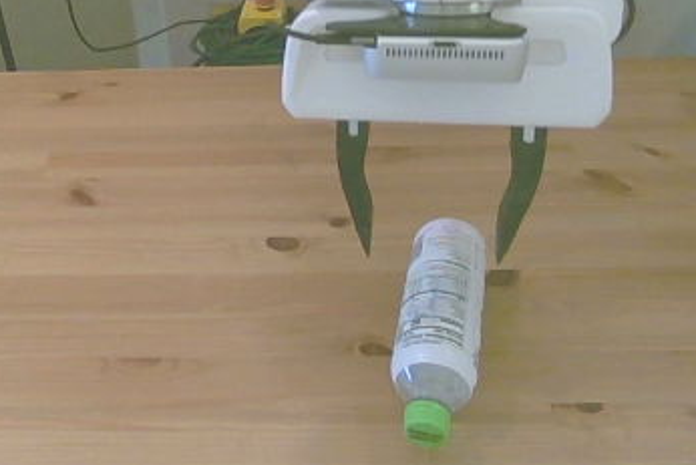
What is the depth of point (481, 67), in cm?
47.2
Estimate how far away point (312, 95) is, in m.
0.500
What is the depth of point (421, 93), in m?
0.485
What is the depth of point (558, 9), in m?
0.453
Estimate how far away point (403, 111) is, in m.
0.490
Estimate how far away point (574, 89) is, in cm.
46.4
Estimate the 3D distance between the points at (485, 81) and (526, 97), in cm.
2.5
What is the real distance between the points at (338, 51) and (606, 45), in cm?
15.4
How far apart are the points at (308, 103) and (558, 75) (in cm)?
14.9
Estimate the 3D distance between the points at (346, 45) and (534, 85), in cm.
11.3
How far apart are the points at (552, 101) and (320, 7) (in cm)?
14.8
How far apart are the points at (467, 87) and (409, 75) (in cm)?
3.5
